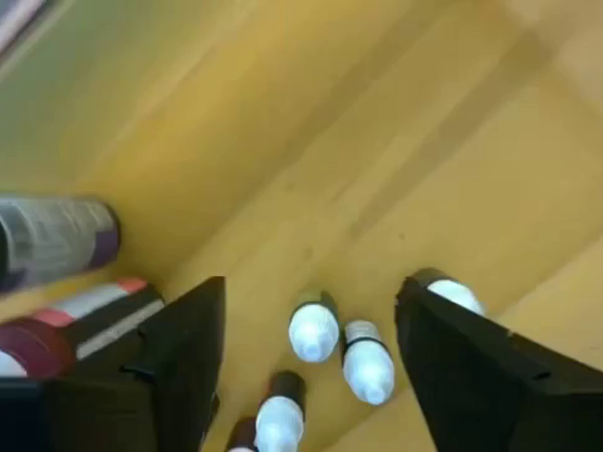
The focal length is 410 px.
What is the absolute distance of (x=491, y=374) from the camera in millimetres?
68

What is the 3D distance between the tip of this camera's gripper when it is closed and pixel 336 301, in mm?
75

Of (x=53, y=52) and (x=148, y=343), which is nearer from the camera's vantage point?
(x=148, y=343)

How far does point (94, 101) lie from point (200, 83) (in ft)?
0.167

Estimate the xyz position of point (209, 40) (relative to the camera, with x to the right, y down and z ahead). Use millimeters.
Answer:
(-43, -85, 185)

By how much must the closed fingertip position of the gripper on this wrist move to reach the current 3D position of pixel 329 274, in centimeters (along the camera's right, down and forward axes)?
(0.8, 0.2, 7.3)

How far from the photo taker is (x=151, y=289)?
0.603 feet

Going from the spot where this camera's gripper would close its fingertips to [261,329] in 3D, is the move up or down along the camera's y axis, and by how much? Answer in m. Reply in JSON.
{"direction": "down", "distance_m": 0.028}

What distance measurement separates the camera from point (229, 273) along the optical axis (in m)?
0.186

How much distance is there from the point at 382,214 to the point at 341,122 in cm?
4.4

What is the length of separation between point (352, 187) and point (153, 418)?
5.45 inches

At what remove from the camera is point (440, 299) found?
9.3cm

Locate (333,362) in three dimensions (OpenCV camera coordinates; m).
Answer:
(0.014, 0.062, 0.184)

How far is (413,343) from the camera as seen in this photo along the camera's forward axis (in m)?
0.094

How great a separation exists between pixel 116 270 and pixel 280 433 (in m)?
0.107

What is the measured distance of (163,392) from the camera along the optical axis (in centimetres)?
6.0

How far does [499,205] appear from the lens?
176 millimetres

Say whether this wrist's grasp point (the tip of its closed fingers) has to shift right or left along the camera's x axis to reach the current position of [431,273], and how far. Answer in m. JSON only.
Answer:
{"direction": "right", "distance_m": 0.052}

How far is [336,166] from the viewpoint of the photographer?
0.181m

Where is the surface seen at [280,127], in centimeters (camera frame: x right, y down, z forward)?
(-1.0, -4.4, 18.3)

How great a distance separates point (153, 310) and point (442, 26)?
17.3 cm

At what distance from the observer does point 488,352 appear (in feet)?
0.228

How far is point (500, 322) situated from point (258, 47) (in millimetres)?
161

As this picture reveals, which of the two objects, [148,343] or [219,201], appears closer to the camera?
[148,343]
